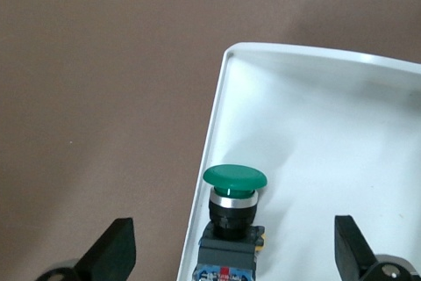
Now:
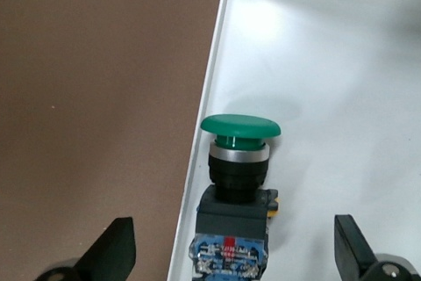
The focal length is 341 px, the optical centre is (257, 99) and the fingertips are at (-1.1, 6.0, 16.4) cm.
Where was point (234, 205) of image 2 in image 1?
[229, 241]
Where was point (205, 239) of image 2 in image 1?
[205, 268]
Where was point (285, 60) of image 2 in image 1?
[272, 121]
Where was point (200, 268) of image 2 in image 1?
out of view
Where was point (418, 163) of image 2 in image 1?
[379, 206]
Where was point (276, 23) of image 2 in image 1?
[265, 91]
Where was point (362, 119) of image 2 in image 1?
[333, 170]
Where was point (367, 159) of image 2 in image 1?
[337, 202]
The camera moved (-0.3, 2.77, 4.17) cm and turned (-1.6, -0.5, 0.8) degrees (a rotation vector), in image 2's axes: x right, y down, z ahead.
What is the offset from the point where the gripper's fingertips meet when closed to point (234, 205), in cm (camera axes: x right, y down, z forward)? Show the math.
Match in image 1: (229, 241)
Lens distortion: small
With the camera's turn undone = (229, 241) rotated by (1.6, 0.5, -0.8) degrees = (234, 230)
Disparity in y = 230 - 205 = 25 px
Pixels from centre = 230 - 99 = 131 px
Depth = (focal length · move down - pixels from centre · move ahead) / disparity = (341 · 2.77 - 131 · 4.17) / 25 = (944.57 - 546.27) / 25 = 398.3 / 25 = 15.9 cm
Right of the camera = (x - centre x) · depth / focal length = (234 - 257) · 15.9 / 341 = -1.1 cm
Down from the camera = (y - centre y) · depth / focal length = (205 - 99) · 15.9 / 341 = 4.9 cm
Offset = (right, down, depth) - fingertips = (-1.1, 4.9, 15.9) - (-1.1, 6.0, 16.4) = (0.0, -1.1, -0.5) cm
Between the fingers? maybe
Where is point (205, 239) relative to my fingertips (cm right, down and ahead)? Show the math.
Match in image 1: (205, 268)
Lens distortion: small
With the camera's turn undone = (205, 268) rotated by (1.6, 0.5, -0.8) degrees = (211, 257)
Disparity in y = 257 - 239 = 18 px
Pixels from centre = 257 - 99 = 158 px
Depth = (focal length · move down - pixels from centre · move ahead) / disparity = (341 · 2.77 - 158 · 4.17) / 18 = (944.57 - 658.86) / 18 = 285.71 / 18 = 15.9 cm
Right of the camera = (x - centre x) · depth / focal length = (205 - 257) · 15.9 / 341 = -2.4 cm
Down from the camera = (y - centre y) · depth / focal length = (239 - 99) · 15.9 / 341 = 6.5 cm
Offset = (right, down, depth) - fingertips = (-2.4, 6.5, 15.9) - (-1.1, 6.0, 16.4) = (-1.3, 0.5, -0.5) cm
Between the fingers? yes
